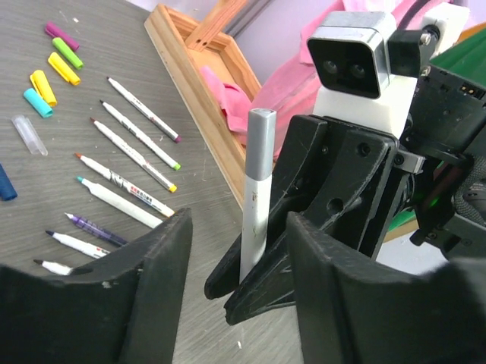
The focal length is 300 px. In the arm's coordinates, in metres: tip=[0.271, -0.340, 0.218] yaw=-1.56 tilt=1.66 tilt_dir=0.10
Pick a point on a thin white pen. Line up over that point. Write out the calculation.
Thin white pen: pixel (124, 120)
Going straight down, the gripper lands at: (238, 217)
Offset right in the image ≈ -0.042 m
Offset up in the image ≈ 0.242 m
Image right, in the arm's axes = (cos(yaw), sin(yaw)) = (cos(-1.56), sin(-1.56)) = (0.011, -1.000)
Image up, in the arm's axes = (-sin(yaw), cos(yaw)) = (1.000, 0.011)
Move = offset right · image right + offset up · image up = -0.042 · (0.011, -1.000) + 0.242 · (1.000, 0.011) = (0.242, 0.045) m
Target = tip + move = (0.271, -0.340) + (0.242, 0.045) = (0.513, -0.295) m
Distance to move = √(0.242² + 0.045²) = 0.246 m
Already lined up (within 0.02 m)? 0.246 ≥ 0.02, so no
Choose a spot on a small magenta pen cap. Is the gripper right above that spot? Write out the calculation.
Small magenta pen cap: pixel (51, 29)
Going straight down, the gripper lands at: (238, 217)
Offset right in the image ≈ -0.171 m
Offset up in the image ≈ 0.309 m
Image right, in the arm's axes = (cos(yaw), sin(yaw)) = (cos(-1.56), sin(-1.56)) = (0.011, -1.000)
Image up, in the arm's axes = (-sin(yaw), cos(yaw)) = (1.000, 0.011)
Move = offset right · image right + offset up · image up = -0.171 · (0.011, -1.000) + 0.309 · (1.000, 0.011) = (0.307, 0.174) m
Target = tip + move = (0.271, -0.340) + (0.307, 0.174) = (0.578, -0.166) m
Distance to move = √(0.307² + 0.174²) = 0.353 m
Lined up (within 0.02 m)? 0.353 ≥ 0.02, so no
